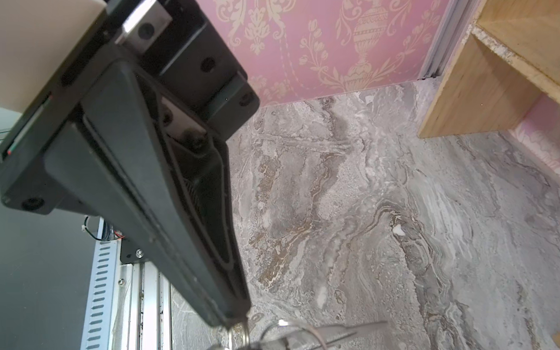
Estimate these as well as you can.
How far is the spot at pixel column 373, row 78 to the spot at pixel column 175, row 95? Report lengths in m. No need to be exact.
0.84 m

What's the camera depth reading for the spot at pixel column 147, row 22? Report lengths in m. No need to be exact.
0.10 m

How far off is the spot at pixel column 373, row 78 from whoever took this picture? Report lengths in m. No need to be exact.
0.88 m

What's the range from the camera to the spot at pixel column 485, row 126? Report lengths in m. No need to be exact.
0.70 m

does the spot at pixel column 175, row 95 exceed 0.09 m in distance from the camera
Yes

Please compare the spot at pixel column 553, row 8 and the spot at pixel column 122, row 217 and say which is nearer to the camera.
The spot at pixel column 122, row 217

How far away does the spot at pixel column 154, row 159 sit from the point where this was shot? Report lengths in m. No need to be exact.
0.08 m

